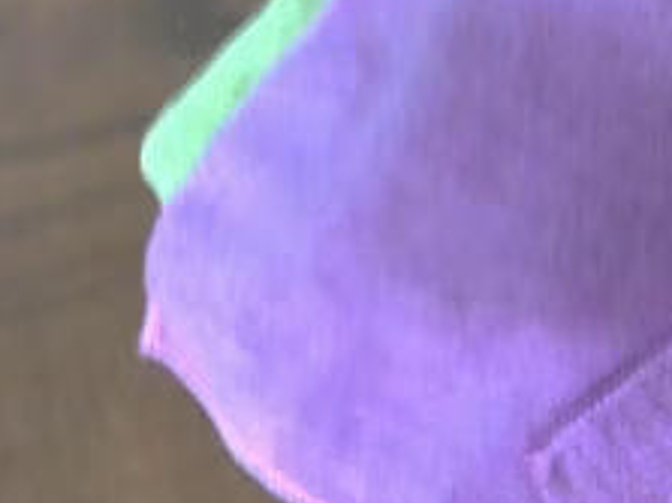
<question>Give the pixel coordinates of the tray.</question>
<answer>not in this picture</answer>
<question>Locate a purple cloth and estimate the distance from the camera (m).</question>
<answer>column 610, row 335, 0.234 meters</answer>
